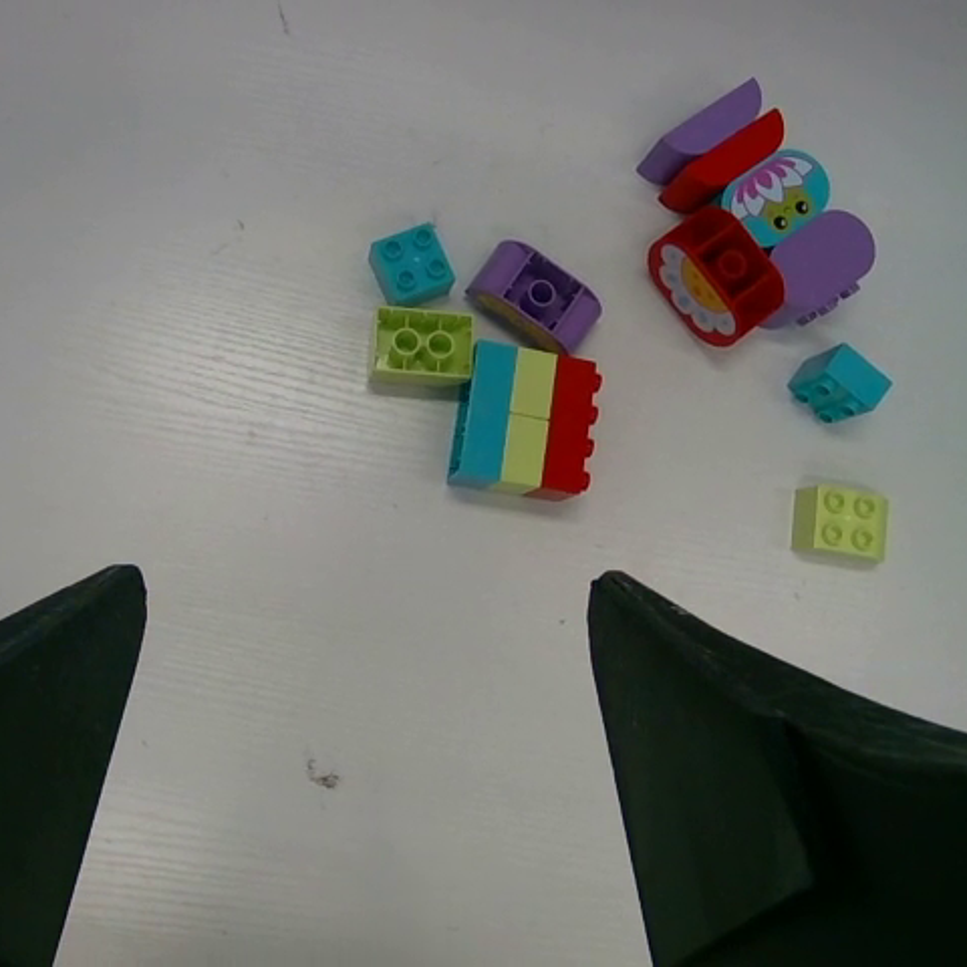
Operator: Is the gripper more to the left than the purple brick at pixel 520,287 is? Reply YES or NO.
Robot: YES.
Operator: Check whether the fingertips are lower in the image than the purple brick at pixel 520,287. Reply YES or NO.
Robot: YES.
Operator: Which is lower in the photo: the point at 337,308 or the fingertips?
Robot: The fingertips.
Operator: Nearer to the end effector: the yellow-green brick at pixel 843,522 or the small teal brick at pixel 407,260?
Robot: small teal brick
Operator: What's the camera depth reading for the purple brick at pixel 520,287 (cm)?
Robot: 38.6
